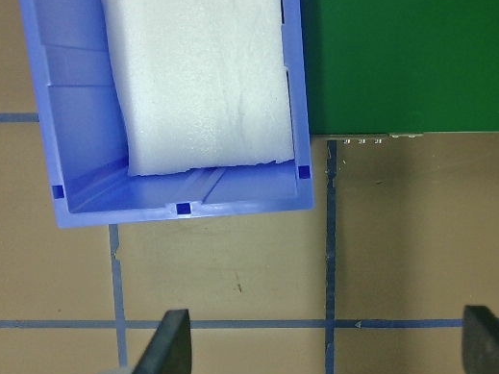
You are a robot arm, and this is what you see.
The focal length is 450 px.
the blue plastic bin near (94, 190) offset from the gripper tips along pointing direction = 220 mm.
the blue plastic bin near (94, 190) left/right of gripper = Left.
